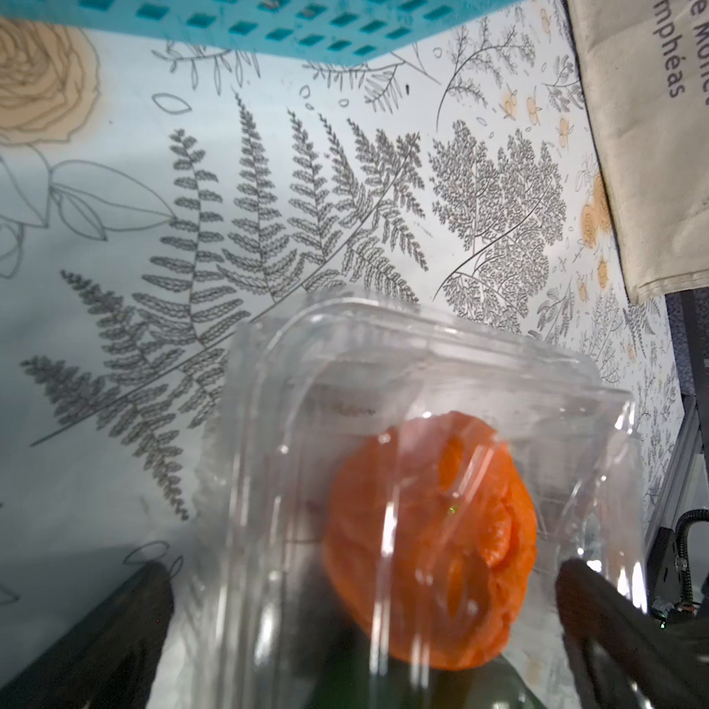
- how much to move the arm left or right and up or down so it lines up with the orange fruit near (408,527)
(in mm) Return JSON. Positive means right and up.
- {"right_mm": 12, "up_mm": 8}
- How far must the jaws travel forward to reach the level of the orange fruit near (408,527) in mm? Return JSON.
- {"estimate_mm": 7}
